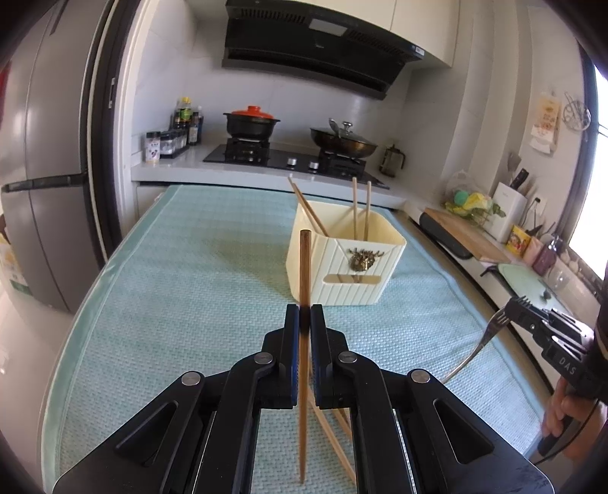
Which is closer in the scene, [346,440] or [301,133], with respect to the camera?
[346,440]

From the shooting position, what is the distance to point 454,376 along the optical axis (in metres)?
0.27

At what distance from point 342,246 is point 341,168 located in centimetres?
77.1

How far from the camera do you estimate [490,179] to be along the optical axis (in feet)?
2.59

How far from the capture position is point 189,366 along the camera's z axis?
0.753 ft

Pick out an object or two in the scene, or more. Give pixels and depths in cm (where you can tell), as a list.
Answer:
- fork (486, 337)
- cream utensil holder (344, 273): 33.3 cm
- brown chopstick (304, 273): 14.0 cm
- teal mat (189, 273): 35.6 cm

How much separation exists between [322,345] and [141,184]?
84.3cm

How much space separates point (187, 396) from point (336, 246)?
0.875 feet

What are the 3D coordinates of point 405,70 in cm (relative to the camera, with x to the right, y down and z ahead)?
(62.7, -110.2, 100.6)

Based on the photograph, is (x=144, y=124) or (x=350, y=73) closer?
(x=144, y=124)

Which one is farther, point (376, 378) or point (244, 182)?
point (244, 182)

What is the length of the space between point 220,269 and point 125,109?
59.8 cm

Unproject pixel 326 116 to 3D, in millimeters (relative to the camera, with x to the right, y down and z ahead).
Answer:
(135, -748, 1147)

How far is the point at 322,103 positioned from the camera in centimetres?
110.0

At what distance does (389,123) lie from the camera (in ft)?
3.94

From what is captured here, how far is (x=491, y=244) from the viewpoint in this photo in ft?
2.05

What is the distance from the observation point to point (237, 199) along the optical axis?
0.65m

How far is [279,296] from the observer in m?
0.37
